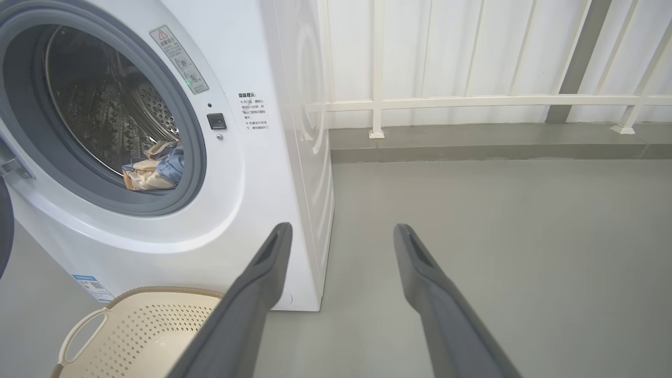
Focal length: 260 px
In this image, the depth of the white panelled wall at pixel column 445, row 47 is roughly 42in.
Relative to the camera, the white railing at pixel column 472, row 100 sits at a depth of 45in.
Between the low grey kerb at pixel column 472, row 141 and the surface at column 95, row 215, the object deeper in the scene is the low grey kerb at pixel column 472, row 141.
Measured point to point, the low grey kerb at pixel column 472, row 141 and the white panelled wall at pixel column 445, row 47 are 16in apart.
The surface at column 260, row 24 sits 11in from the camera.
